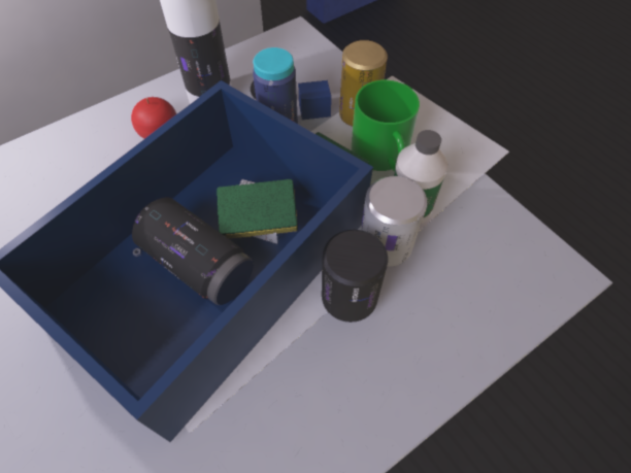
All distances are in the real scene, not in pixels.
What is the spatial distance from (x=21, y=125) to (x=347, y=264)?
80.8 centimetres

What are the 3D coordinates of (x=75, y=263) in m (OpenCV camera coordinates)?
(-0.312, 0.035, 0.621)

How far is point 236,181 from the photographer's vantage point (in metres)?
0.730

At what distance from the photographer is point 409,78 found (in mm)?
2272

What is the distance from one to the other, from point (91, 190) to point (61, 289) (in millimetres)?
147

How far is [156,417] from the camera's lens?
0.465 meters

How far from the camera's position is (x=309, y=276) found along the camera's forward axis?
62.3cm

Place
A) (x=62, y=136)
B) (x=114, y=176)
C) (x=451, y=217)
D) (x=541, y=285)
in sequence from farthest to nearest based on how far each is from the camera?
(x=62, y=136) > (x=451, y=217) > (x=541, y=285) > (x=114, y=176)

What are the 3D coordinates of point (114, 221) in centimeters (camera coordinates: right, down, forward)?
(-26.8, -2.1, 63.8)

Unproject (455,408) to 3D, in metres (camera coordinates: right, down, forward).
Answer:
(0.163, 0.200, 0.557)

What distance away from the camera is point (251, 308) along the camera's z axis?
0.515 metres

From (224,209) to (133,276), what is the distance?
0.501 feet

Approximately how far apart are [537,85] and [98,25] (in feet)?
6.526

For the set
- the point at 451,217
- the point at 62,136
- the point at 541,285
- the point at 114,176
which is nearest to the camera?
the point at 114,176

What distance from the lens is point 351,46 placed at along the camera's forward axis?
2.348 ft

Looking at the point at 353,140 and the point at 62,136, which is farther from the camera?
the point at 62,136

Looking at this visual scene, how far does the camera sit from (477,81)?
2.260m

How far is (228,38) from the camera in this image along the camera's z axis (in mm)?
1120

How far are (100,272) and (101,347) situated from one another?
109 mm

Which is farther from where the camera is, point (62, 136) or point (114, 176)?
point (62, 136)

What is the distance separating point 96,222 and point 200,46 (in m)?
0.297

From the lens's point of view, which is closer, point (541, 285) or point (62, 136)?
point (541, 285)

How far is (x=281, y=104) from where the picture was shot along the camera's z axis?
708 millimetres
